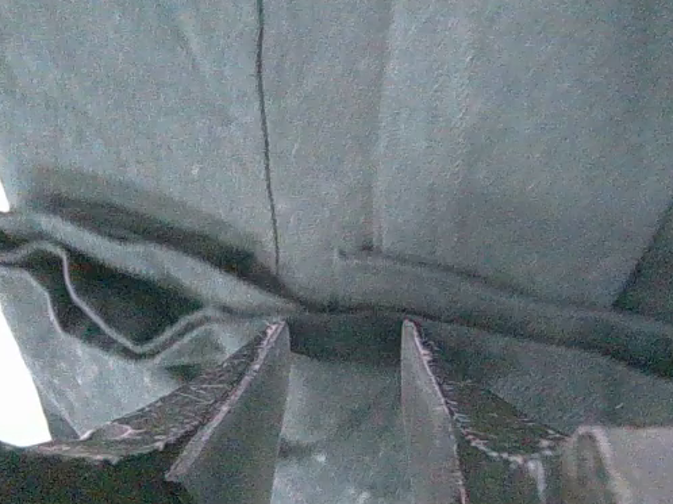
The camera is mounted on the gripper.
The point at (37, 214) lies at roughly 6.6 inches from the camera.
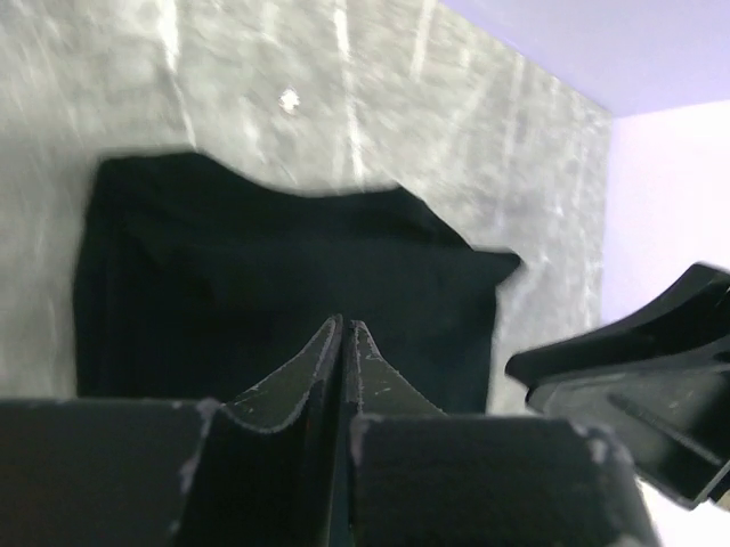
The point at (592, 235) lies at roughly 24.5 inches from the camera.
